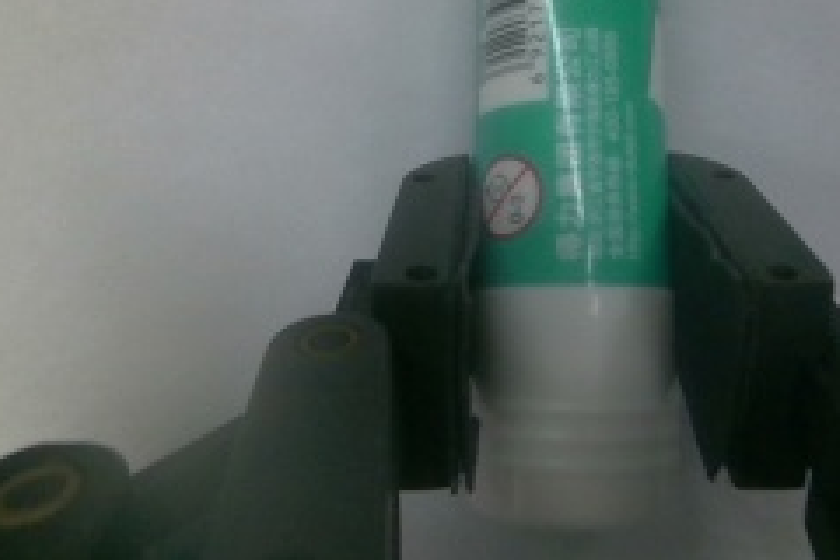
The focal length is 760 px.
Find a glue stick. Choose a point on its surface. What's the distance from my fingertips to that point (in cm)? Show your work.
Where the fingertips would meet: pixel (559, 218), depth ≈ 11.2 cm
Glue stick: pixel (575, 372), depth ≈ 7.2 cm
Ahead = object depth - fingertip depth = 7.2 - 11.2 = -4.0 cm
Right of the fingertips ≈ -0.2 cm
Down from the fingertips ≈ 1.2 cm
Straight-line distance = sqrt(ahead^2 + right^2 + down^2) = sqrt((-4.0)^2 + (-0.2)^2 + 1.2^2) = 4.2 cm
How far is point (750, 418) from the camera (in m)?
0.069
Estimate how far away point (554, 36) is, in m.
0.078
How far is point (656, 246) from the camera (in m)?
0.077
